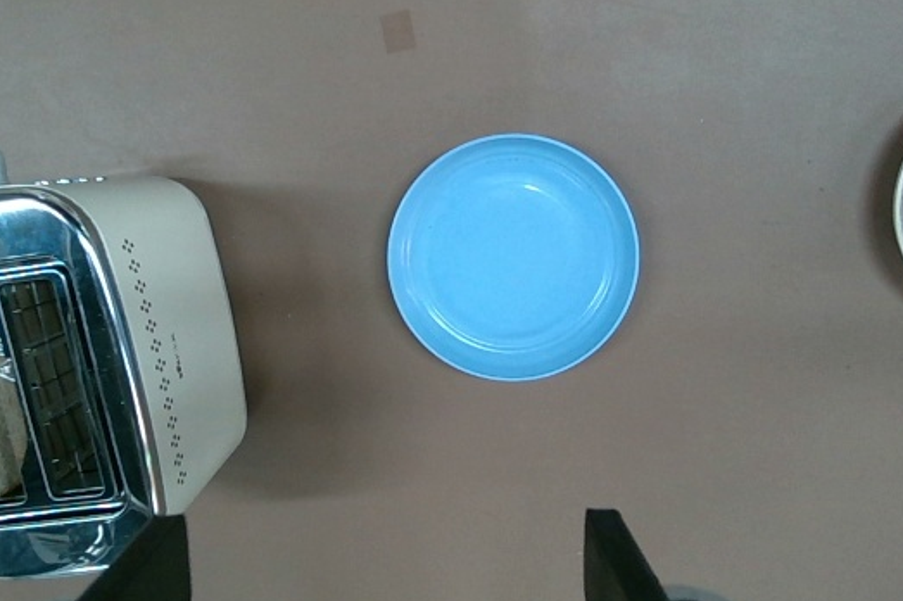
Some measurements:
Query: Using the camera on my hand, how far up or down is the toaster at 88,278 from where I point?
(A) up 0.039 m
(B) down 0.039 m
Result: A
Query: Gripper needs to go left or right to reach the blue plate at 515,239?
(A) left
(B) right
Result: B
Query: how much do we shift the wrist sideways to center the fingers on the toaster at 88,278
(A) right 0.192 m
(B) left 0.192 m
Result: B
